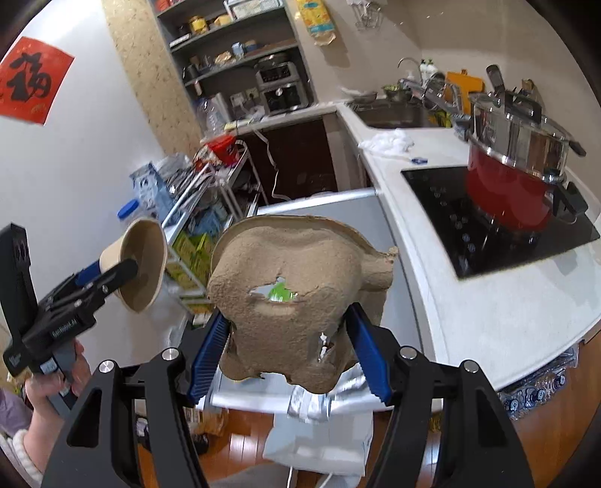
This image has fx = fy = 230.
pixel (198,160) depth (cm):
106.7
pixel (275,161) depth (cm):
147.6
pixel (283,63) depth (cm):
98.7
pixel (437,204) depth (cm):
34.0
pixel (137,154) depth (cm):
73.7
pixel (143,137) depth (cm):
76.2
